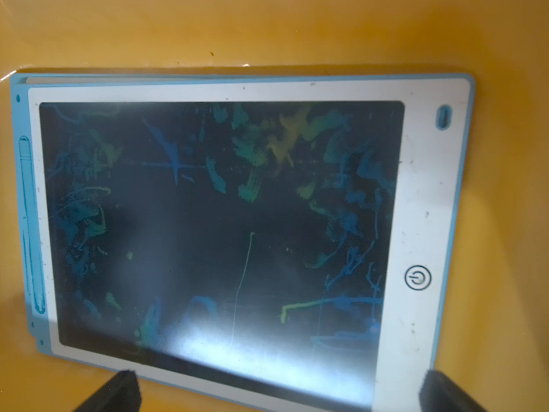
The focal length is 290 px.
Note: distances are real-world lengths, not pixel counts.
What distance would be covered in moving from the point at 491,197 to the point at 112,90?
19.4 cm

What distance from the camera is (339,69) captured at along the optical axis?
13.7 cm

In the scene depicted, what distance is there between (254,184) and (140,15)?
96 mm

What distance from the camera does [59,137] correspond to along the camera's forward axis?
0.182 metres

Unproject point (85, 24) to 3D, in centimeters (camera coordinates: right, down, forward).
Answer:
(-9.9, -8.9, 16.3)

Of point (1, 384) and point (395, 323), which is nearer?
point (395, 323)

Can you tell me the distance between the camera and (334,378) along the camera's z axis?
150 millimetres

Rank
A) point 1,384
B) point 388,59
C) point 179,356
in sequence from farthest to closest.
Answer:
point 1,384, point 179,356, point 388,59

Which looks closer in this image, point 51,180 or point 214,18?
point 214,18

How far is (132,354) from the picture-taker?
0.186 m

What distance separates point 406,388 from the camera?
14.0 centimetres

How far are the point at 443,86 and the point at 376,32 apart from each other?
0.117 feet

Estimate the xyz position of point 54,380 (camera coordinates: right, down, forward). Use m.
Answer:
(-0.147, 0.110, 0.199)

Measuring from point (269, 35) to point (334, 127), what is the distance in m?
0.050

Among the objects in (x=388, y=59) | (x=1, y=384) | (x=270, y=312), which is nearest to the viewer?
(x=388, y=59)

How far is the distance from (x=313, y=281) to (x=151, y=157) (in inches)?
4.20

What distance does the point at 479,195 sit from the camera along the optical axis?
4.96 inches

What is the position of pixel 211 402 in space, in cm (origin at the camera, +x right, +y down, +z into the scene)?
(-3.8, 11.1, 17.5)

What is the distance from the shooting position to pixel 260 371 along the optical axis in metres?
0.162

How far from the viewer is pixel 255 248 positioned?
154 millimetres

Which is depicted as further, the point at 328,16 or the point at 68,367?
the point at 68,367

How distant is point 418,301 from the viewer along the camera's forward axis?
0.133 m

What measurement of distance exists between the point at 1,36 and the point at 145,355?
193mm
